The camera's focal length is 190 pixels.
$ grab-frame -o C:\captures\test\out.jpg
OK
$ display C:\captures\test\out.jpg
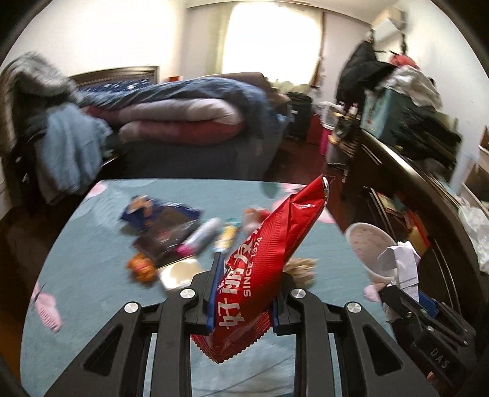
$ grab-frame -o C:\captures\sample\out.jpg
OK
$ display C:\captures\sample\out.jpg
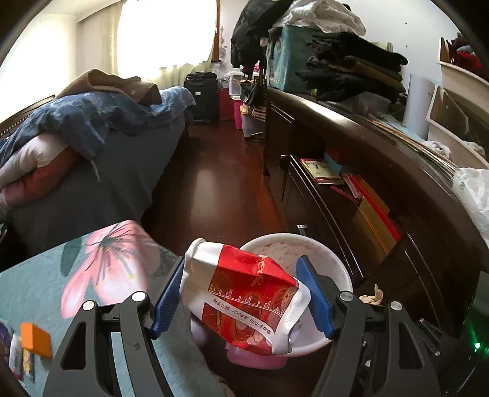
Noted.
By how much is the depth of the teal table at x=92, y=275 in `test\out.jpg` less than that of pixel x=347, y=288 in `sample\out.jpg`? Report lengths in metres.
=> 0.056 m
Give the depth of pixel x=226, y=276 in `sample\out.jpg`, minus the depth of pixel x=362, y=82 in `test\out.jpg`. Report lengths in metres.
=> -0.707 m
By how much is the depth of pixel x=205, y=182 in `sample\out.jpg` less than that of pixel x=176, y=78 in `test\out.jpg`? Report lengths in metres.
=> 1.073 m
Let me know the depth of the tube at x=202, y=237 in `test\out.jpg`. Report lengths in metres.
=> 0.267 m
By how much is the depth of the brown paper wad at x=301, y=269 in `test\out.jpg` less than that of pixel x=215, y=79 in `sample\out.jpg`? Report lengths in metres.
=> 1.818 m
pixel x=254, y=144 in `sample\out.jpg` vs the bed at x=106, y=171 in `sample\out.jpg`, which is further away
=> pixel x=254, y=144 in `sample\out.jpg`
